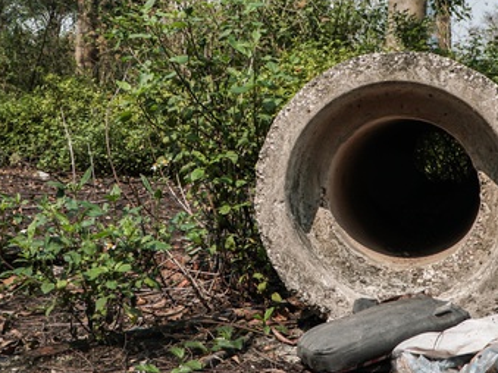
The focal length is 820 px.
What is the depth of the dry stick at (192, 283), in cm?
399.0
